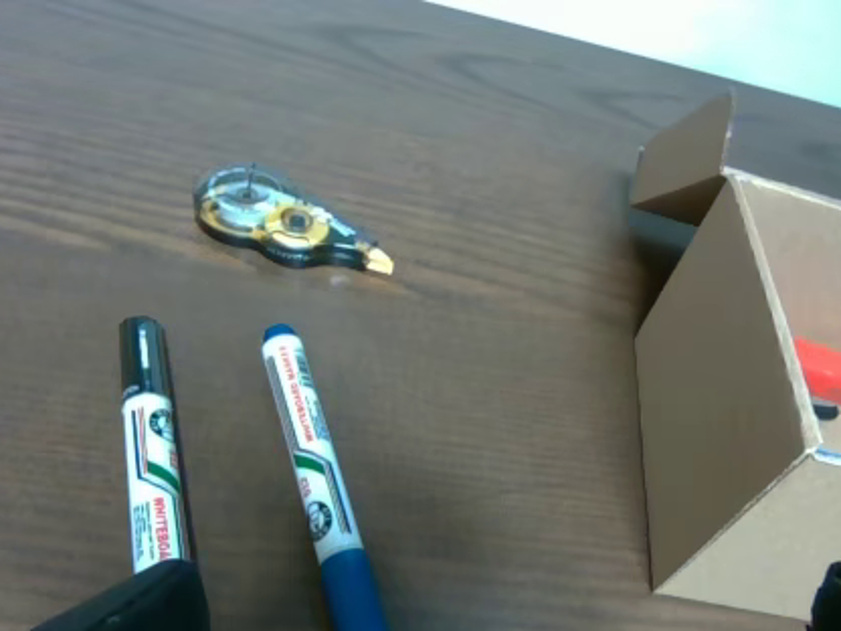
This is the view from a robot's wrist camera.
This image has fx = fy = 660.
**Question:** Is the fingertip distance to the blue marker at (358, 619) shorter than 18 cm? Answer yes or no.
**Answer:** Yes

